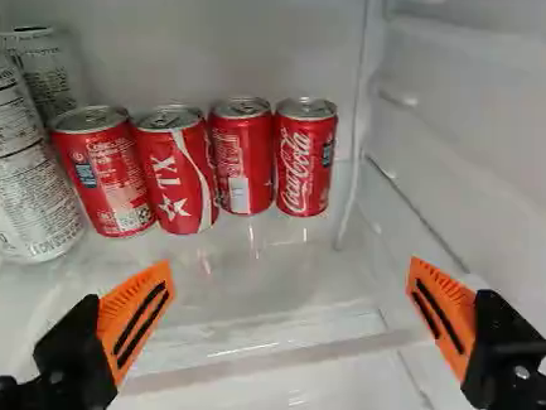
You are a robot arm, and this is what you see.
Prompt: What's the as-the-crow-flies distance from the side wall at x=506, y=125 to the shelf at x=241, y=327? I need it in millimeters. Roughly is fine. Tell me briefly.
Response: 356 mm or so.

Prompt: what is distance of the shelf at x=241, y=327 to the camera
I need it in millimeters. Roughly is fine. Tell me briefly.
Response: It's 397 mm away.

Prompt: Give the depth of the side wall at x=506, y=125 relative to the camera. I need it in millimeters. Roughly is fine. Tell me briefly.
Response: Maybe 190 mm.

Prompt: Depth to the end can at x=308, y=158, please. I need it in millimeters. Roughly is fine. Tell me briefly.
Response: Somewhere near 259 mm.

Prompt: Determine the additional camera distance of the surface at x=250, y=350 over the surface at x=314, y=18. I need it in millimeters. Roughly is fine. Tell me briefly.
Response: About 66 mm.

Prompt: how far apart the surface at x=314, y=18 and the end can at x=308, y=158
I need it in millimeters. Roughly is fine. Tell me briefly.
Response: Close to 166 mm.

